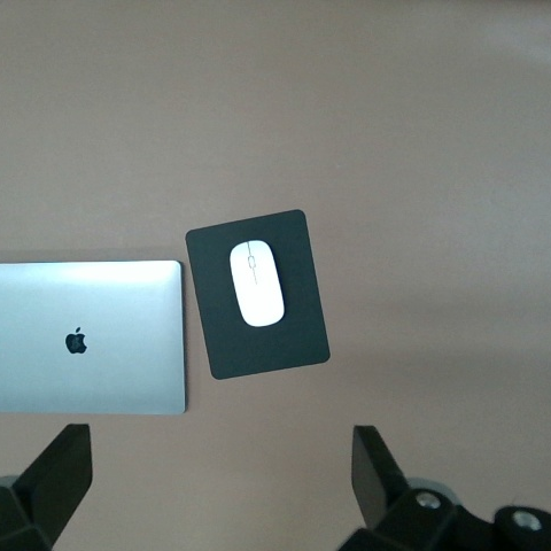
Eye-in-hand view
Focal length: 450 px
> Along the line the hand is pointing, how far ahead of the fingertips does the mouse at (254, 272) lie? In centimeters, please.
42.5 cm
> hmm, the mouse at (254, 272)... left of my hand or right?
right
